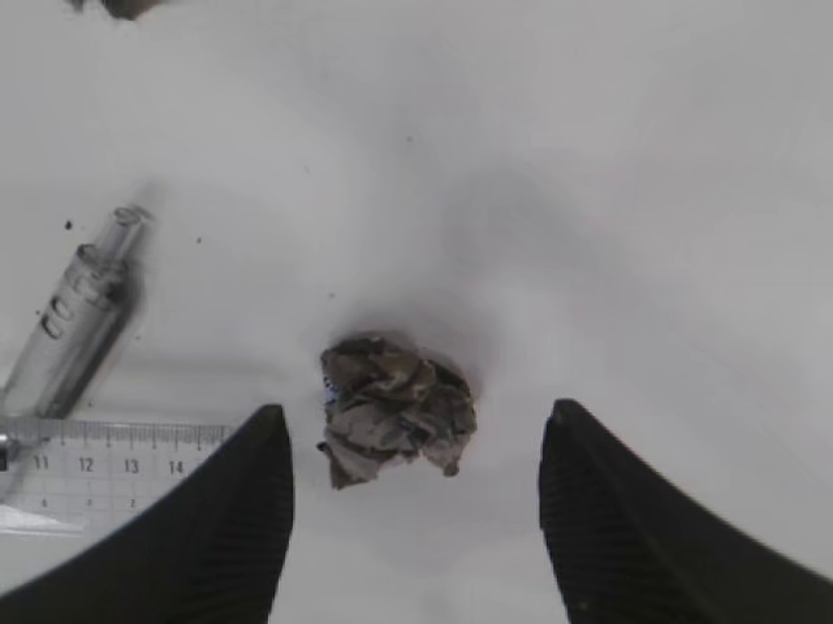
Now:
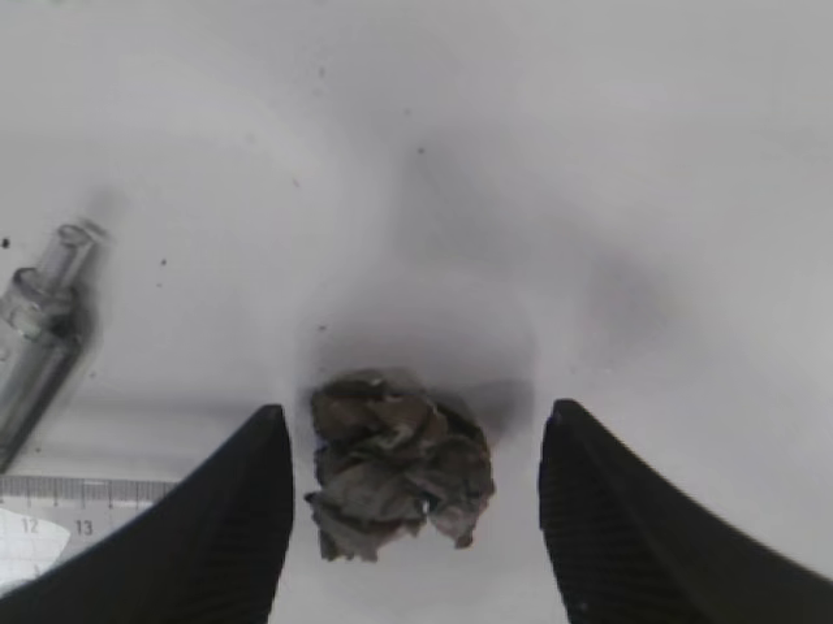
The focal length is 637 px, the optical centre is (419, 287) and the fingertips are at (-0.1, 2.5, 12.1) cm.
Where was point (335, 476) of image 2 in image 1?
[342, 413]
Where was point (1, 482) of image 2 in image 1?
[63, 427]
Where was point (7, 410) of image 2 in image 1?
[67, 366]
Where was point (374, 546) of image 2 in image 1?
[375, 469]
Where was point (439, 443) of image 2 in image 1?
[429, 388]
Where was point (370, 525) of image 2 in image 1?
[371, 452]
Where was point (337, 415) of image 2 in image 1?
[344, 365]
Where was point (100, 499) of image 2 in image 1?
[146, 441]
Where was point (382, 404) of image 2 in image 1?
[381, 357]
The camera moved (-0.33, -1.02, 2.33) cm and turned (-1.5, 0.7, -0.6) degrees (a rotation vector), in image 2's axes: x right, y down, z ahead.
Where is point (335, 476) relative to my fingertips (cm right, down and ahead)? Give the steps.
Same point in image 1: (342, 413)
Lens distortion: small
Corrected for the turn = (342, 413) rotated by (1.5, -0.7, 0.6) degrees = (333, 395)
Parallax in y = 395 − 476 = -81 px
Pixels from centre = 395 − 287 = 108 px
Depth = (focal length × move down − pixels from centre × move ahead) / parallax = (637 × (-1.02) − 108 × 2.33) / (-81) = (-649.74 − 251.64) / (-81) = -901.38 / (-81) = 11.1 cm
Right of the camera = (x − centre x) × depth / focal length = (335 − 419) × 11.1 / 637 = -1.5 cm
Down from the camera = (y − centre y) × depth / focal length = (476 − 287) × 11.1 / 637 = 3.3 cm
From the fingertips = (right, down, depth) − fingertips = (-1.5, 3.3, 11.1) − (-0.1, 2.5, 12.1) = (-1.4, 0.8, -1.0) cm
Between the fingers? yes
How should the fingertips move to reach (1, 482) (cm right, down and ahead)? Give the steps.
Same point in image 1: (63, 427)
Lens distortion: small
Corrected for the turn = (63, 427) rotated by (1.5, -0.7, 0.6) degrees = (53, 407)
Parallax in y = 407 − 482 = -75 px
Pixels from centre = 407 − 287 = 120 px
Depth = (focal length × move down − pixels from centre × move ahead) / parallax = (637 × (-1.02) − 120 × 2.33) / (-75) = (-649.74 − 279.6) / (-75) = -929.34 / (-75) = 12.4 cm
Right of the camera = (x − centre x) × depth / focal length = (1 − 419) × 12.4 / 637 = -8.1 cm
Down from the camera = (y − centre y) × depth / focal length = (482 − 287) × 12.4 / 637 = 3.8 cm
From the fingertips = (right, down, depth) − fingertips = (-8.1, 3.8, 12.4) − (-0.1, 2.5, 12.1) = (-8.0, 1.3, 0.3) cm
Between the fingers? no
